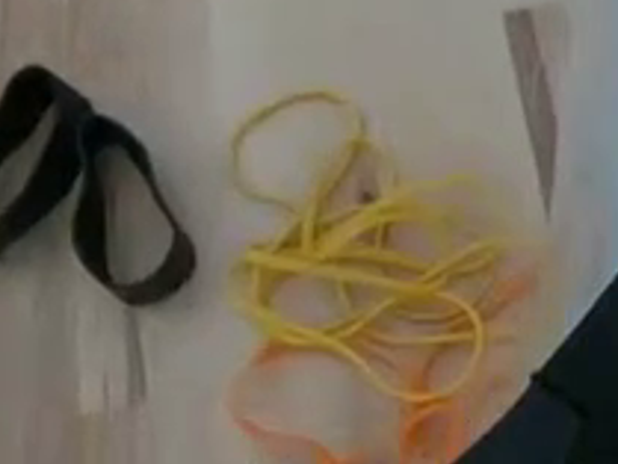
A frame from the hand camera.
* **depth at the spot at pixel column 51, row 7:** 0.325 metres
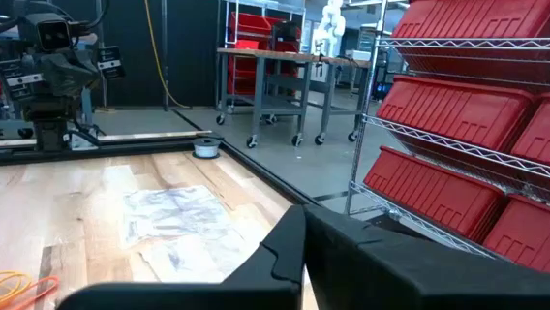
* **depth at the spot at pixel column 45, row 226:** 0.407 metres
